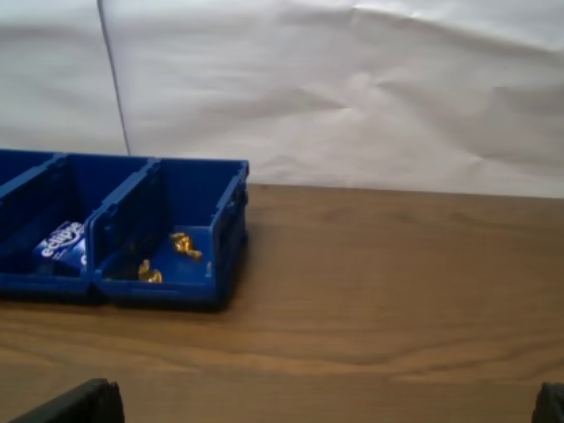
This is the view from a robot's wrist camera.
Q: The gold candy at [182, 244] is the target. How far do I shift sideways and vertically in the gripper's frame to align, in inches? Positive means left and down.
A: [6.3, 5.5]
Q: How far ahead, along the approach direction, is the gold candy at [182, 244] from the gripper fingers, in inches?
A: 12.9
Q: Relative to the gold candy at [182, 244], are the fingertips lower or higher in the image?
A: lower
